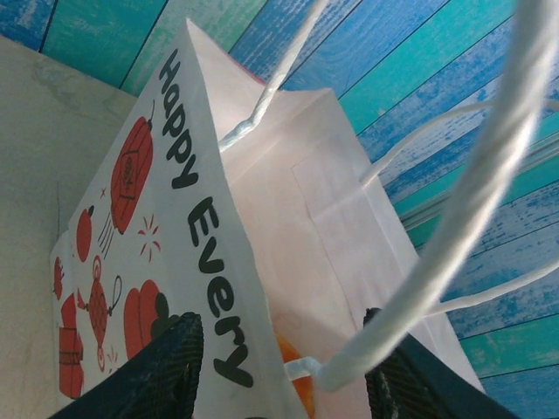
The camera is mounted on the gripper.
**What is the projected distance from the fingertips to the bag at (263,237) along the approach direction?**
About 14.5 cm

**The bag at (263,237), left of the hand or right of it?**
Left

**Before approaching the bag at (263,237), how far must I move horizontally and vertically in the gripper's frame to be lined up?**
Left: 1.5 cm, then down: 6.0 cm

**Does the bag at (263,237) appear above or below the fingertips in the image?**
Above

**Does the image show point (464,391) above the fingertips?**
No

